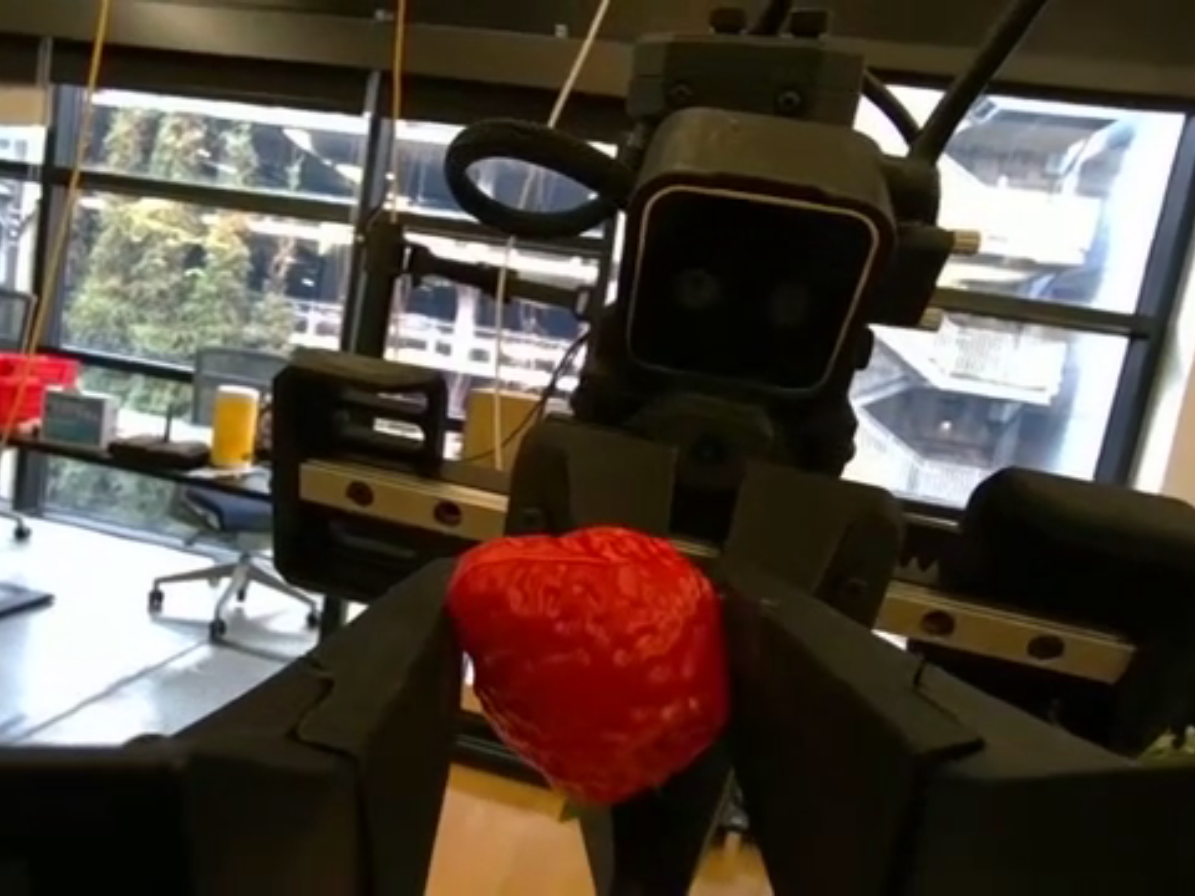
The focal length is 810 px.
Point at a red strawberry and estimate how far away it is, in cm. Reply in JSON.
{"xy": [586, 608], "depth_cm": 9.3}
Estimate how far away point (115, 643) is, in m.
2.733
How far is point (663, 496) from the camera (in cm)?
16.0
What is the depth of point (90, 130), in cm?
347.6
